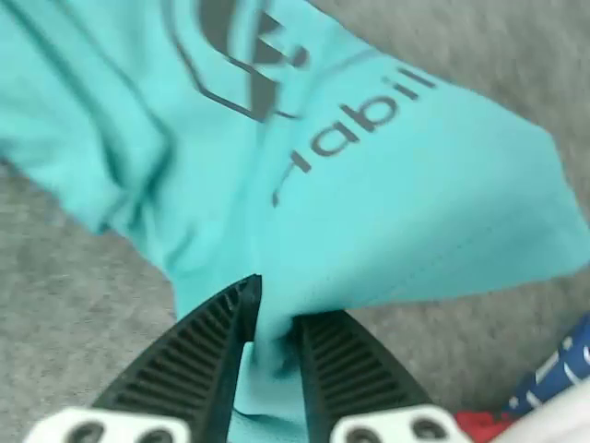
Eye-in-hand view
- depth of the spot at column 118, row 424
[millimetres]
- about 71 millimetres
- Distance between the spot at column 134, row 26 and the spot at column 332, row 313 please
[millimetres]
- about 175 millimetres
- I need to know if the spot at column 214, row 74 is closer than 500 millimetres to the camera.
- yes
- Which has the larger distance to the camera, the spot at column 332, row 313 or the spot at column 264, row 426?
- the spot at column 264, row 426
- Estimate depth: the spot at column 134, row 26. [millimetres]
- about 203 millimetres
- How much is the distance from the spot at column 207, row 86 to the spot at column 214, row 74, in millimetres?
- about 7 millimetres
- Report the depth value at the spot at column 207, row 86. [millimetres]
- about 207 millimetres
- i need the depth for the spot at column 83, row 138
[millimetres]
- about 205 millimetres
